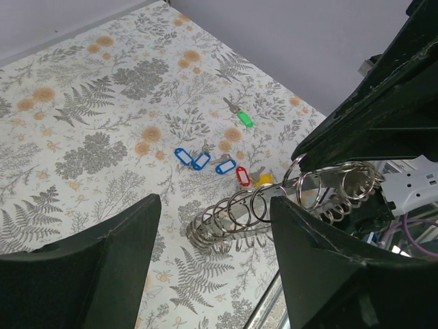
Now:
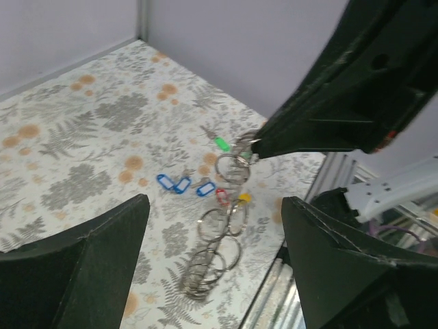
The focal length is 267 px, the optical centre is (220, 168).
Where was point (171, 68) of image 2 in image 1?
[194, 32]
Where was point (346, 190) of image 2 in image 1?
[383, 179]
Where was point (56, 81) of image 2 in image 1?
[73, 41]
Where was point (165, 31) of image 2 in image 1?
out of view
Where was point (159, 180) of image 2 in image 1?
[177, 154]
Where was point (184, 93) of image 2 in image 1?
[207, 61]
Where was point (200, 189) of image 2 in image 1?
[220, 166]
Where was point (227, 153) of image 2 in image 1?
[250, 130]
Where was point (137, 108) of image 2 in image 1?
[156, 75]
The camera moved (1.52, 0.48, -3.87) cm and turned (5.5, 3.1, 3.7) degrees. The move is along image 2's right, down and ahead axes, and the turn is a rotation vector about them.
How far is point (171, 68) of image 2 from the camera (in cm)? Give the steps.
In image 1: (194, 32)
Lens distortion: small
Corrected for the turn = (194, 32) rotated by (-5.5, -3.1, -3.7) degrees = (173, 64)
Parallax in y = 64 − 68 = -4 px, too small to triangulate
Estimated depth ≈ 82.9 cm
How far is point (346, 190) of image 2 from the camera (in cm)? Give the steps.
In image 1: (383, 179)
Lens distortion: small
Corrected for the turn = (383, 179) rotated by (-5.5, -3.1, -3.7) degrees = (366, 194)
Parallax in x = 366 − 346 = 20 px
Pixels from centre = 366 − 220 = 146 px
Depth = (focal length × move right − pixels from centre × move ahead) / parallax = (267 × 1.52 − 146 × (-3.87)) / 20 = (405.84 − (-565.02)) / 20 = 970.86 / 20 = 48.5 cm
